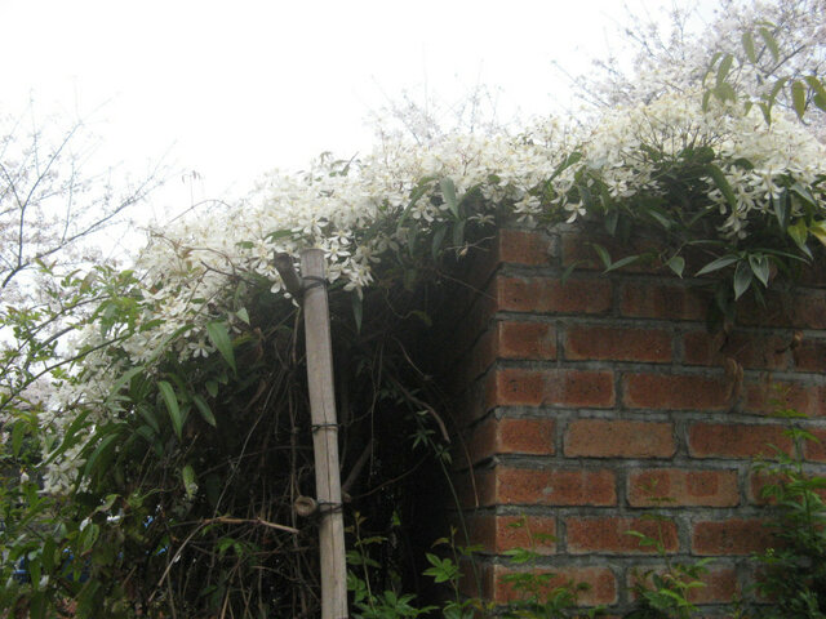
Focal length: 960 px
depth order the green leaf at 172,406 vs pixel 173,234 - farther = pixel 173,234
measured distance the red brick at 563,579 to the green leaf at 172,406 (meters) = 0.77
spatial distance pixel 318,288 to pixel 626,148 (meters) = 0.63
